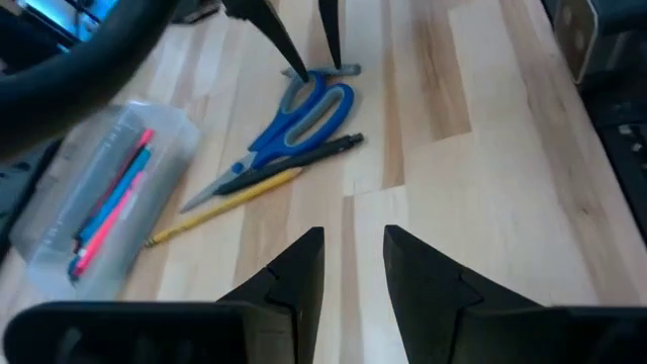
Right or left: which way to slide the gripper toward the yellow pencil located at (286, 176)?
left

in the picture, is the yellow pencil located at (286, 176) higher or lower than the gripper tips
higher

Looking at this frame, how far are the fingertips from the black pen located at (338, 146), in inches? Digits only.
5.4

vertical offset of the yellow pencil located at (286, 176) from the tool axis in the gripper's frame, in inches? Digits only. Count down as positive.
1.0

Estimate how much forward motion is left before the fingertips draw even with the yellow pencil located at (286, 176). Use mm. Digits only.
144

